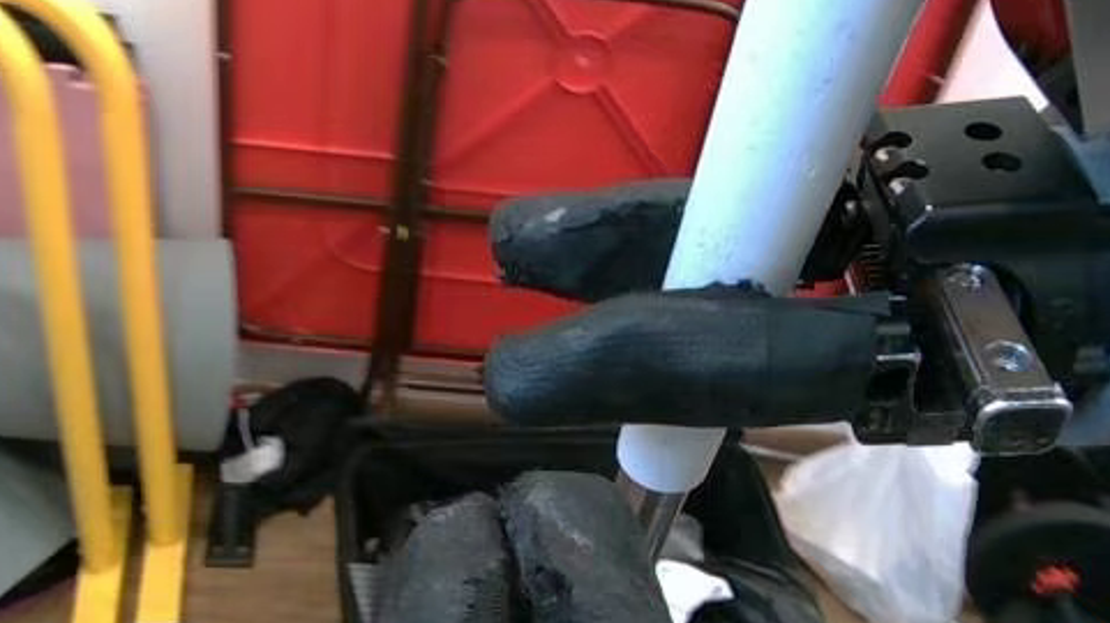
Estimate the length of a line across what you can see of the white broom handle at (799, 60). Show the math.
Real size ≈ 2.2 cm
Edges: (735, 39), (880, 87)
Size in pixels = √((880 − 735)² + (87 − 39)²) = 153 px
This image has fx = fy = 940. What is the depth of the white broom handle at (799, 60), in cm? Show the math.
Distance from the camera = focal length × real size / size in pixels = 940 × 2.2 / 153 = 13.5 cm
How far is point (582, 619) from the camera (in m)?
0.073
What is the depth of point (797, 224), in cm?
15.4
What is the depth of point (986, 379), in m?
0.145
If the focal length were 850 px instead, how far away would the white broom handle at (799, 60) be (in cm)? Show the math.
Distance from the camera = focal length × real size / size in pixels = 850 × 2.2 / 153 = 12.2 cm
